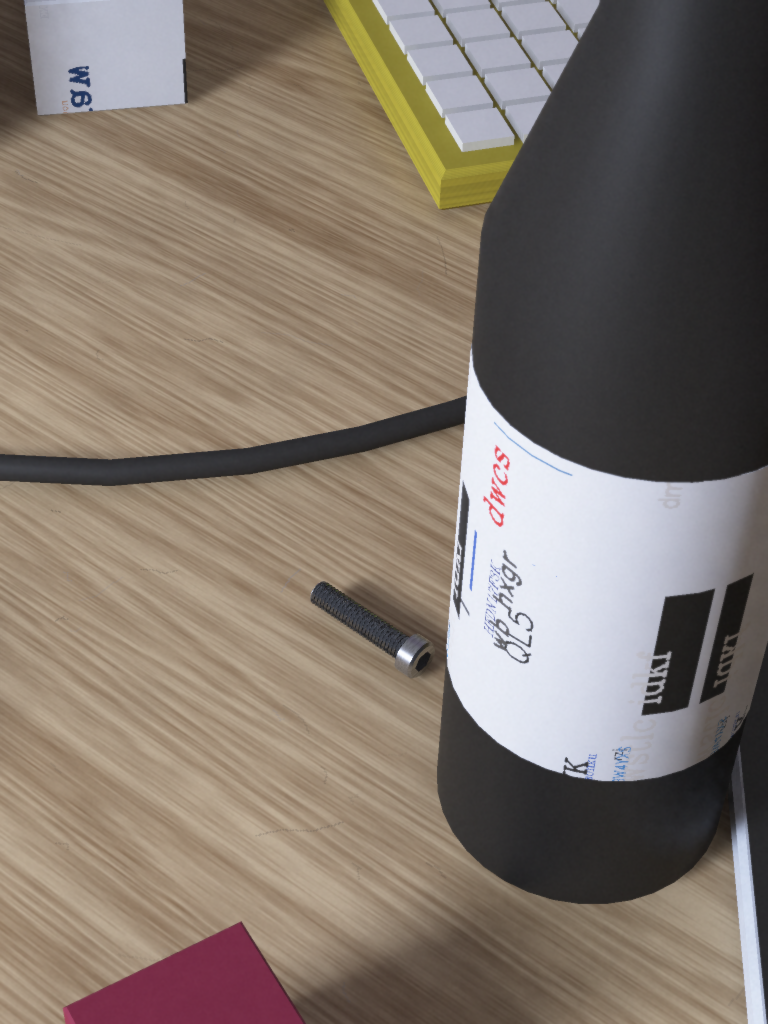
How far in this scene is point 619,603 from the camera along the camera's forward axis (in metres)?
0.298

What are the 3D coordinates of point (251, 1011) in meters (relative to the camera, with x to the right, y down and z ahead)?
(-0.022, 0.084, 0.302)

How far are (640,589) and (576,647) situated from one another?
0.74 inches

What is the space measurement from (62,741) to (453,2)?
30.7 centimetres

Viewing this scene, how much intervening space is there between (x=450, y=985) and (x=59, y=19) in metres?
0.325

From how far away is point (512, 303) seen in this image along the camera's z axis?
10.75 inches

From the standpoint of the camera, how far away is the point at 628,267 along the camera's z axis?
258 millimetres

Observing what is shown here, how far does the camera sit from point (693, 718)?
32.2cm

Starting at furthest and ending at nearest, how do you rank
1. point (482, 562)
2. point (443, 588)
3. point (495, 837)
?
point (443, 588) → point (495, 837) → point (482, 562)

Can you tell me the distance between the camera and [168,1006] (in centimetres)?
30.2

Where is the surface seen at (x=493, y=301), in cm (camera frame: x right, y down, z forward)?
(1.7, -3.3, 27.9)

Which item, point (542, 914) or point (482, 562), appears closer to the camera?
point (482, 562)

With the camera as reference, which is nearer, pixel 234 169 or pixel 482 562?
pixel 482 562

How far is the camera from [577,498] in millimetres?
285

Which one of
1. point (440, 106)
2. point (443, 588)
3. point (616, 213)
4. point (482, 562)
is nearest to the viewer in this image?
point (616, 213)

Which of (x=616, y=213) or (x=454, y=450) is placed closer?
(x=616, y=213)

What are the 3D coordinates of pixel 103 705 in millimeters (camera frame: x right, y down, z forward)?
(-61, 42, 391)

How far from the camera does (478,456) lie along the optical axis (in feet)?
0.990

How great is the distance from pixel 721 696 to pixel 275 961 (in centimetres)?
10.0

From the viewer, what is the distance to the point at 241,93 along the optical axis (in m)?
0.572

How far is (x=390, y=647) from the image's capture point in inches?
15.70

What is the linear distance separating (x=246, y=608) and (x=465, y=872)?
86 millimetres

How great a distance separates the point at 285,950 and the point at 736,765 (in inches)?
3.99
